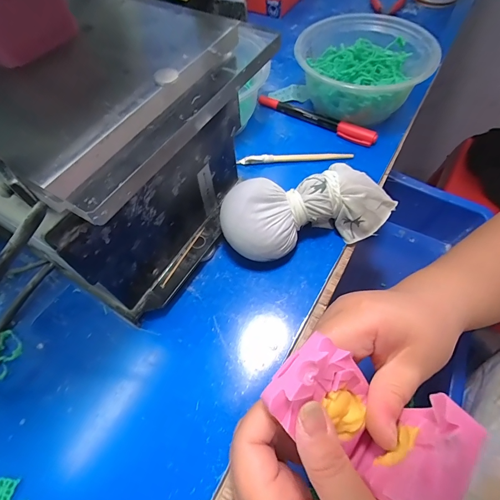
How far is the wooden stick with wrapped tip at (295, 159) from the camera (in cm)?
32.1
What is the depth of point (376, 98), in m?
0.31
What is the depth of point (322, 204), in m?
0.23
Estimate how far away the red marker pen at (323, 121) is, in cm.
34.2
